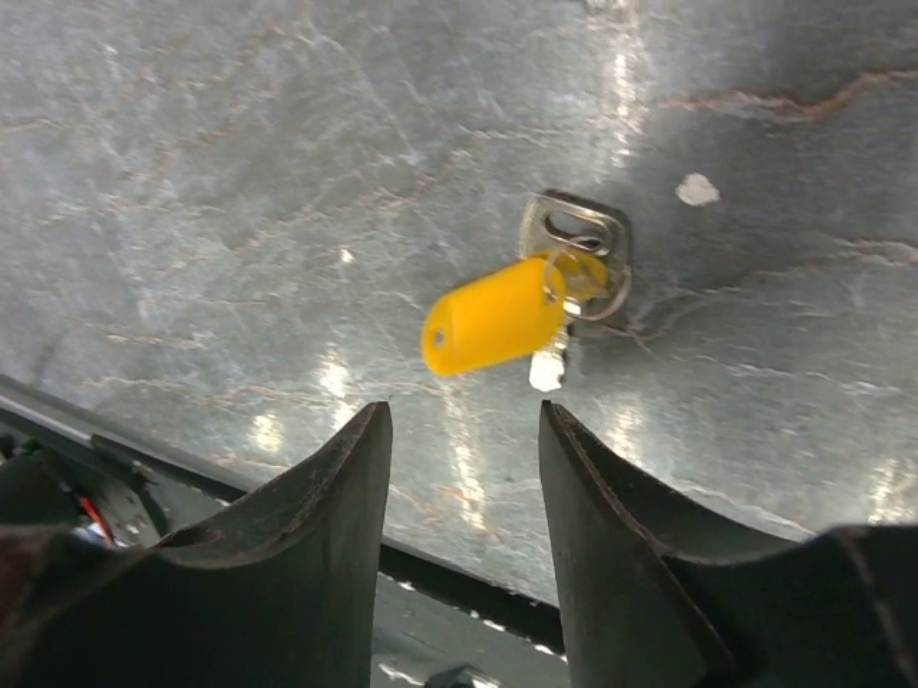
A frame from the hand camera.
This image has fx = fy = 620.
- how much distance between gripper fingers and the yellow key at (494, 321)
- 1.0 in
